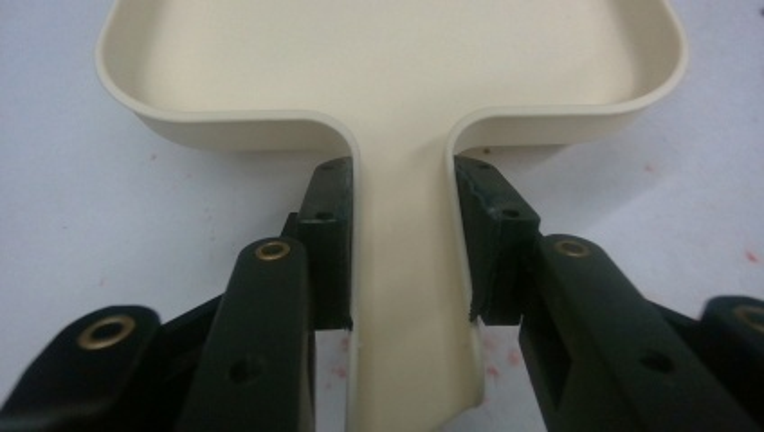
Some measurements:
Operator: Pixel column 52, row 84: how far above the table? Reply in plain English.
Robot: Its height is 0.0 cm.
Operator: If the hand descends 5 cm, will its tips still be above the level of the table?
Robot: no
